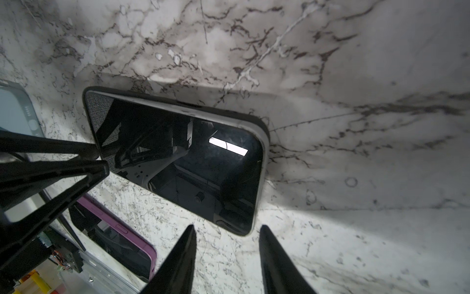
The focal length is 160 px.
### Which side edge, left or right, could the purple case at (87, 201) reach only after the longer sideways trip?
right

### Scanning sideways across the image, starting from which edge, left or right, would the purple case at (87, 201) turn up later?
right

